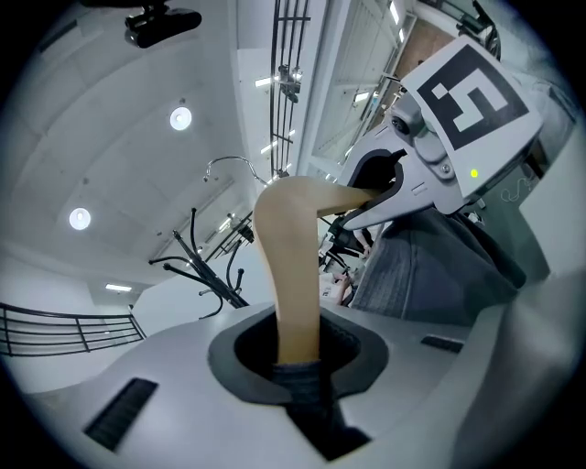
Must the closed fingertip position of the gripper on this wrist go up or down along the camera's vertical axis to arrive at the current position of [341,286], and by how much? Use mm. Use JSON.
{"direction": "down", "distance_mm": 489}

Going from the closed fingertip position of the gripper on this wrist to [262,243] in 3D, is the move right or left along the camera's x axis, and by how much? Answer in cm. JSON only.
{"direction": "left", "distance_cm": 2.9}

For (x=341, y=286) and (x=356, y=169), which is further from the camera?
(x=341, y=286)

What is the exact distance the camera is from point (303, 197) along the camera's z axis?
0.113 metres

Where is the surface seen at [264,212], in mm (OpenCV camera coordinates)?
(-21, -16, 100)

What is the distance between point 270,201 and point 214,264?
3.175 metres

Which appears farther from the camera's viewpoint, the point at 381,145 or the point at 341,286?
the point at 341,286

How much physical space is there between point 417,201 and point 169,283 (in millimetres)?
3986

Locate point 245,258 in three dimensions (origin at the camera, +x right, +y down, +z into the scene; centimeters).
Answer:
(-100.6, 52.5, 284.1)

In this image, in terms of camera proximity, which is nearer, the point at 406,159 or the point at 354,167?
the point at 406,159

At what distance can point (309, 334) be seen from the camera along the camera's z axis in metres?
0.077

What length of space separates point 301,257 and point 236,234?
17.418 ft

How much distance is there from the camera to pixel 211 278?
1.547 ft

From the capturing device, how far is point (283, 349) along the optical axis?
0.246 feet

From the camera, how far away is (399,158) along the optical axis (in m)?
0.095

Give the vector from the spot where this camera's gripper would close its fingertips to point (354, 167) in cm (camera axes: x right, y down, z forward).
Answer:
(5.8, -12.5, 2.1)

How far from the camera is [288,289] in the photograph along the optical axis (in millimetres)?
84

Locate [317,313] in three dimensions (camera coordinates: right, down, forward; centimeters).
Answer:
(1.6, 5.1, 8.0)

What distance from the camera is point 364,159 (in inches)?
4.66

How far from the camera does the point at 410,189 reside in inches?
3.49

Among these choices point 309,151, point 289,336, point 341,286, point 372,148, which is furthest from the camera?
point 309,151

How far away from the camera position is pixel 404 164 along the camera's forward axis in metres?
0.088

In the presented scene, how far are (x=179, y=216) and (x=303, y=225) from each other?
602.6 cm

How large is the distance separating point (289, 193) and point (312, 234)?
39mm

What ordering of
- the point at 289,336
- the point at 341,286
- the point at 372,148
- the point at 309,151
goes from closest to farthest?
1. the point at 289,336
2. the point at 372,148
3. the point at 341,286
4. the point at 309,151

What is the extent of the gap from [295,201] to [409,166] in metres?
0.099

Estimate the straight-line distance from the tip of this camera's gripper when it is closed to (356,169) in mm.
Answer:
136
